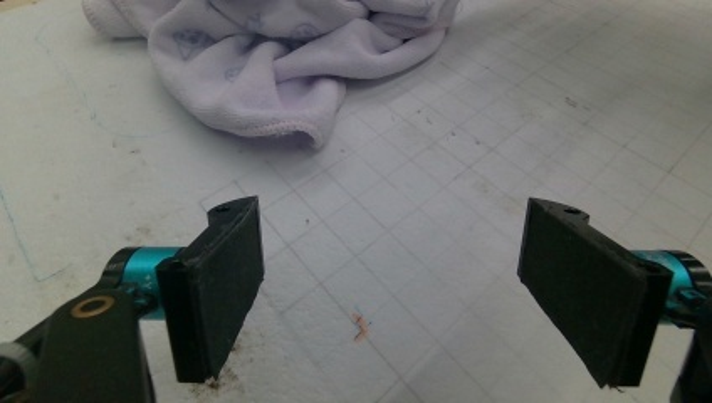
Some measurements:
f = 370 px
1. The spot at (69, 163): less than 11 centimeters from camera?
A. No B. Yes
A
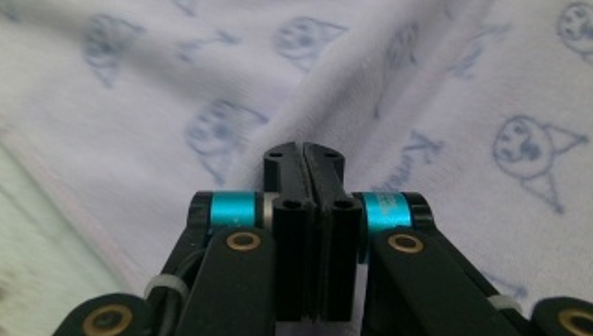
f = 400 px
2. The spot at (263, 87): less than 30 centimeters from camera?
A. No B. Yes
B
